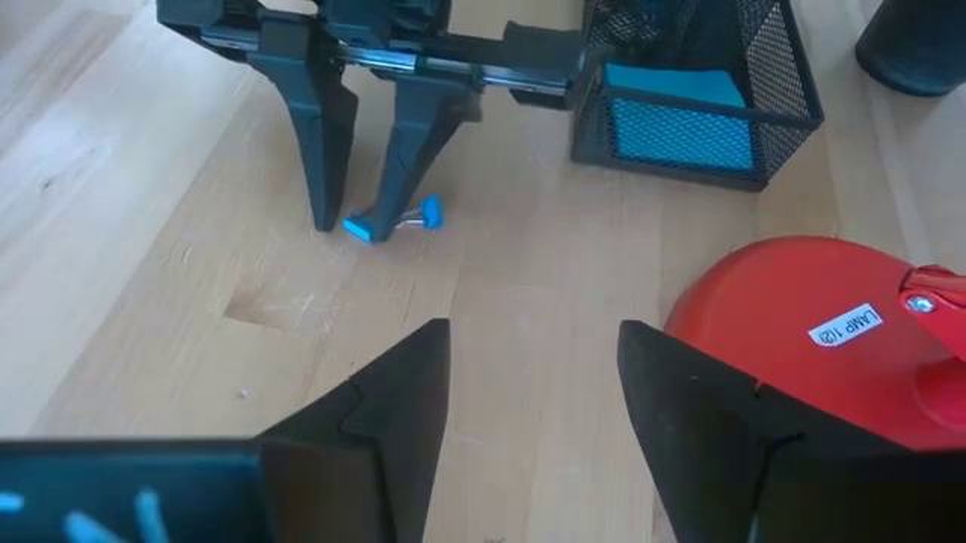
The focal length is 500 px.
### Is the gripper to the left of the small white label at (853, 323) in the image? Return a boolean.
true

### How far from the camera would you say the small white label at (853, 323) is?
20.0 cm

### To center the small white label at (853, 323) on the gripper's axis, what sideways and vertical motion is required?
right 14.2 cm, down 3.5 cm

